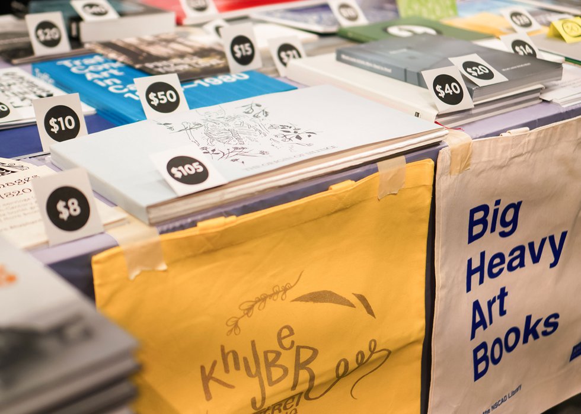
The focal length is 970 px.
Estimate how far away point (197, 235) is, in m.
0.90
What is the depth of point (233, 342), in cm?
95.4
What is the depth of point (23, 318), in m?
0.72
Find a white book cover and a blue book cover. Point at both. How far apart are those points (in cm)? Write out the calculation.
White book cover: at (235, 141), depth ≈ 98.7 cm
Blue book cover: at (121, 89), depth ≈ 118.0 cm
Gap across the image ≈ 16.8 cm
Depth gap = 118.0 - 98.7 = 19.3 cm
Total distance = sqrt(gap across the image^2 + depth gap^2) = sqrt(16.8^2 + 19.3^2) = 25.6 cm
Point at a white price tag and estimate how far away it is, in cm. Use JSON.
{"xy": [67, 206], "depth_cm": 86.9}
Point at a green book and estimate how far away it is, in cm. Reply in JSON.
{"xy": [407, 29], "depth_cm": 144.2}
